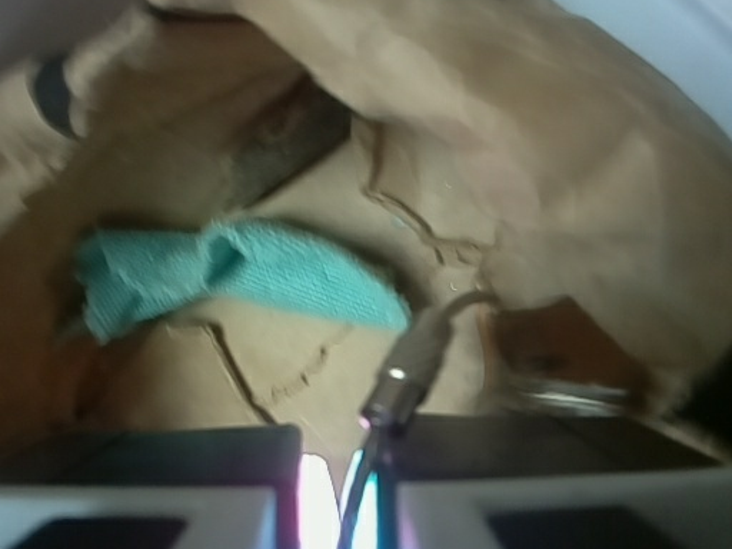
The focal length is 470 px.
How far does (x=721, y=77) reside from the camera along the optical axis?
0.140 meters

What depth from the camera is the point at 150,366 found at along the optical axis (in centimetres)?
21.5

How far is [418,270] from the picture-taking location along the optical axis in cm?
17.2

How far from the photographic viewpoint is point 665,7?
0.142m

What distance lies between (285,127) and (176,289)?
0.246 ft

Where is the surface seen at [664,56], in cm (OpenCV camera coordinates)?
(9.1, -6.6, 14.4)

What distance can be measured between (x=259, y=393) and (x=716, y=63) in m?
0.197

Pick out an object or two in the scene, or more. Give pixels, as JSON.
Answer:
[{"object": "teal cloth", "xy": [230, 272]}]

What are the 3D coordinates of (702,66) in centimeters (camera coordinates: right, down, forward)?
(10.1, -6.2, 14.1)

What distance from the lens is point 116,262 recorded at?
0.556ft

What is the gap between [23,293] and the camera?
0.472 feet

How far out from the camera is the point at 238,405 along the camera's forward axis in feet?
0.660

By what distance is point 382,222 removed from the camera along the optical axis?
0.176m
